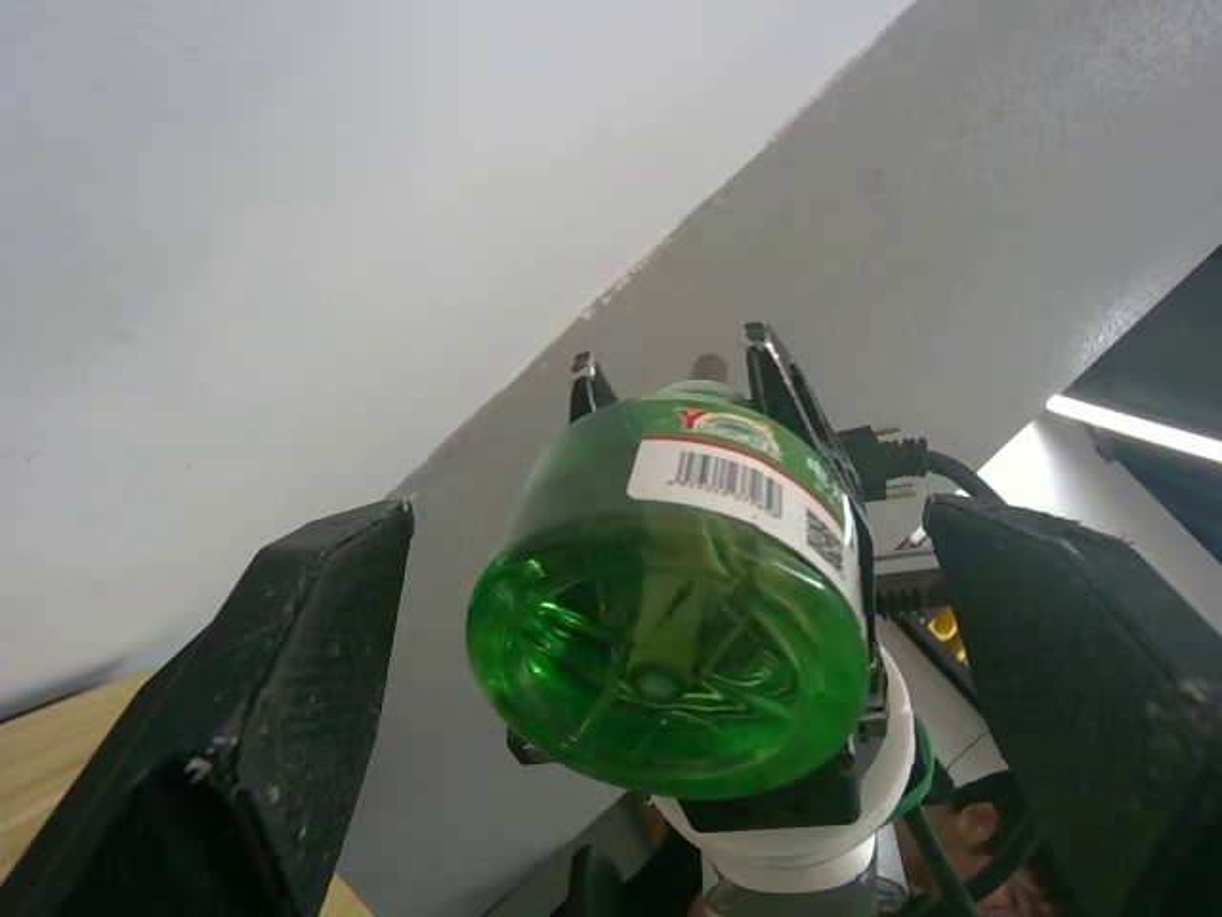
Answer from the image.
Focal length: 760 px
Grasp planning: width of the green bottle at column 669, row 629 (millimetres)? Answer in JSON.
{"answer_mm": 49}
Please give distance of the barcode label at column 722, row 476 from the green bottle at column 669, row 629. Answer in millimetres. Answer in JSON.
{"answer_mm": 19}
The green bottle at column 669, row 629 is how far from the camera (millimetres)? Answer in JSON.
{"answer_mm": 89}
